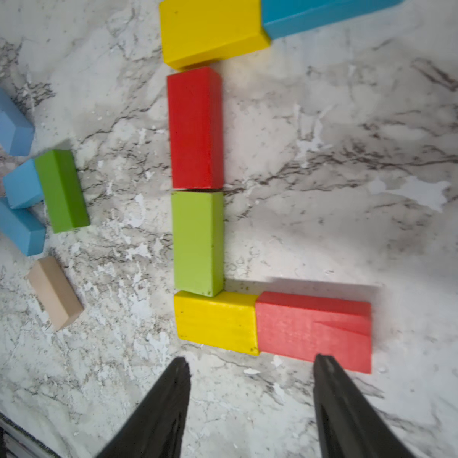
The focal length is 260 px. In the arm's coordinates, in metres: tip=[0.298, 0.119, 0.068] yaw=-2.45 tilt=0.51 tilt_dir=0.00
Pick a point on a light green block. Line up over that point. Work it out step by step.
Light green block: pixel (197, 242)
Where the gripper would land: (284, 313)
Error right in the image ≈ -0.055 m
Error up in the image ≈ 0.032 m
Image right, in the arm's axes = (cos(yaw), sin(yaw)) = (cos(-2.45), sin(-2.45)) = (-0.770, -0.638)
Image up, in the arm's axes = (-sin(yaw), cos(yaw)) = (0.638, -0.770)
Move = error right * image right + error up * image up = -0.055 * (-0.770, -0.638) + 0.032 * (0.638, -0.770) = (0.063, 0.010) m
Target = tip + move = (0.298, 0.119) + (0.063, 0.010) = (0.361, 0.129) m
Distance to move = sqrt(0.063^2 + 0.010^2) = 0.064 m
Already lined up (within 0.02 m)? 0.064 >= 0.02, so no
